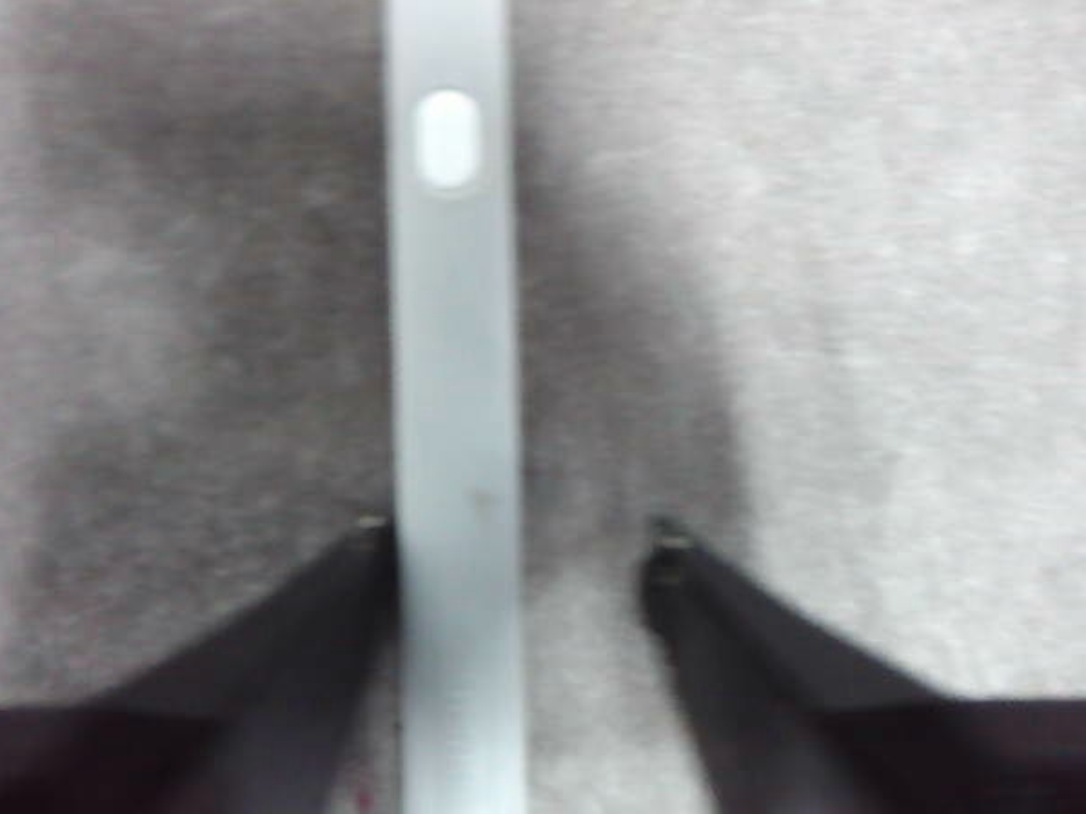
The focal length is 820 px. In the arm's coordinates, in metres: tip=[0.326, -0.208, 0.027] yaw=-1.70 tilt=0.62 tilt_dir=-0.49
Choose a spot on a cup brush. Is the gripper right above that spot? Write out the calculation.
Cup brush: pixel (449, 398)
Going straight down, the gripper lands at: (522, 577)
Error right in the picture ≈ -0.012 m
Error up in the picture ≈ 0.027 m
Picture right, in the arm's axes = (cos(yaw), sin(yaw)) = (cos(-1.70), sin(-1.70)) = (-0.129, -0.992)
Picture up, in the arm's axes = (-sin(yaw), cos(yaw)) = (0.992, -0.129)
Move = error right * picture right + error up * picture up = -0.012 * (-0.129, -0.992) + 0.027 * (0.992, -0.129) = (0.028, 0.008) m
Goal = tip + move = (0.326, -0.208) + (0.028, 0.008) = (0.354, -0.200) m
Distance to move = sqrt(0.028^2 + 0.008^2) = 0.029 m
Lined up (within 0.02 m)? 0.029 >= 0.02, so no
